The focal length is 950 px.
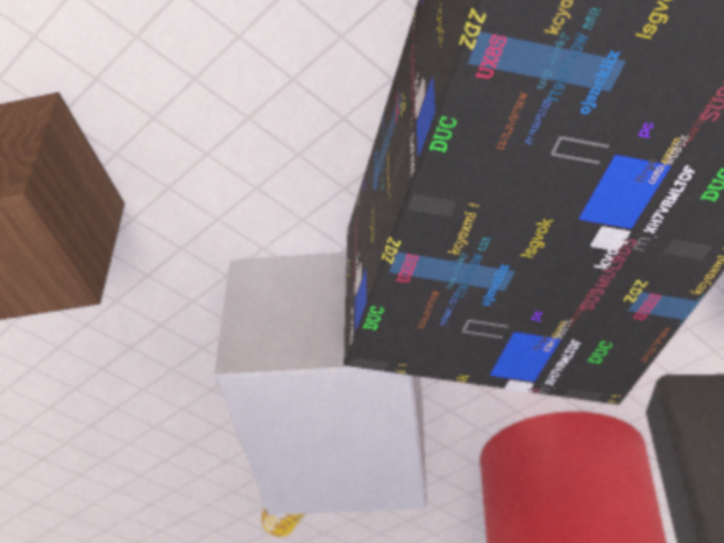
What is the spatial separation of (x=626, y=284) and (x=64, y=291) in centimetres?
12.6

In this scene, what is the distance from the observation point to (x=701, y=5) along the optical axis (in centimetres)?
15.1

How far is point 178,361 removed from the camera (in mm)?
300

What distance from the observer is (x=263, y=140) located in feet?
0.762

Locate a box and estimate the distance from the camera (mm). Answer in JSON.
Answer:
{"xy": [596, 132], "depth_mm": 170}

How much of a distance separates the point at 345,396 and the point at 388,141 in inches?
2.72

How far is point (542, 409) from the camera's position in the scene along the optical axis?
318mm

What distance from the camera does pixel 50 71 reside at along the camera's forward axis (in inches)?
8.57

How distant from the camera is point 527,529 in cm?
29.8

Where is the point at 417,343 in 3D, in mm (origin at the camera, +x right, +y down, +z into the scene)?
(13, 16, 216)

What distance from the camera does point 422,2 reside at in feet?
0.643

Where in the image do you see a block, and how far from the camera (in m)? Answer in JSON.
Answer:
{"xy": [4, 210], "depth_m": 0.199}

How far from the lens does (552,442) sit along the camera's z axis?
12.30 inches

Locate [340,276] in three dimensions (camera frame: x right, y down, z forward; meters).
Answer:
(-0.006, 0.001, 0.255)
